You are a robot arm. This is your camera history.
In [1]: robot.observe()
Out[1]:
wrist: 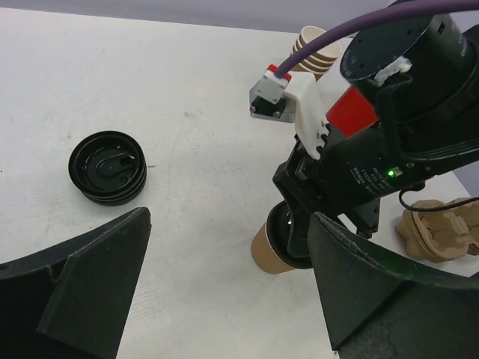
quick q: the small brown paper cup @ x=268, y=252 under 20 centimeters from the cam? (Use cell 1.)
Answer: no
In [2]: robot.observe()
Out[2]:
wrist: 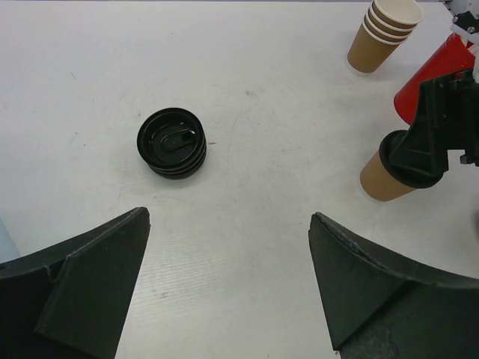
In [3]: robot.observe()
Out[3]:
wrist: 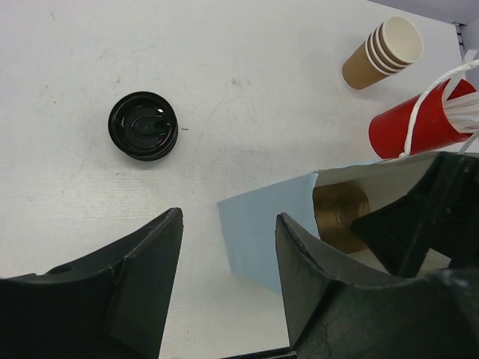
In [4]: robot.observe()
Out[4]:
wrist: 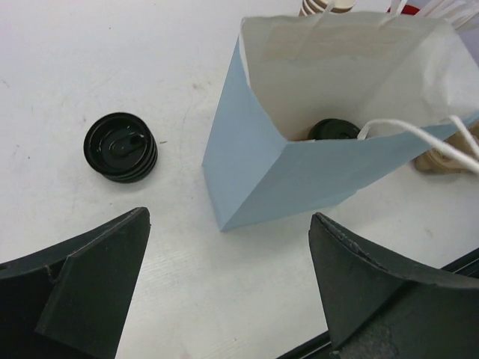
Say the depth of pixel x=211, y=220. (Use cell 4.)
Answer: 43.2 centimeters
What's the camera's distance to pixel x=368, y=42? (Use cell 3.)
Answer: 51.2 centimeters
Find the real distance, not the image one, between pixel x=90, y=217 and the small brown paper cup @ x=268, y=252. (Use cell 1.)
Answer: 23.4 centimeters
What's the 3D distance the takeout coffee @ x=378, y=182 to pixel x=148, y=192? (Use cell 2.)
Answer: 33.2 centimeters
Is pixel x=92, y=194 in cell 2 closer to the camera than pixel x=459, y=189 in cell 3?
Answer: no
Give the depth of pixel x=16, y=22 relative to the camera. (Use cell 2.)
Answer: 50.9 centimeters
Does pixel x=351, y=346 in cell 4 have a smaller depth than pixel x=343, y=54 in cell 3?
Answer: yes
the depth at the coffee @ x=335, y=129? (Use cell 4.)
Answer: 38.7 centimeters
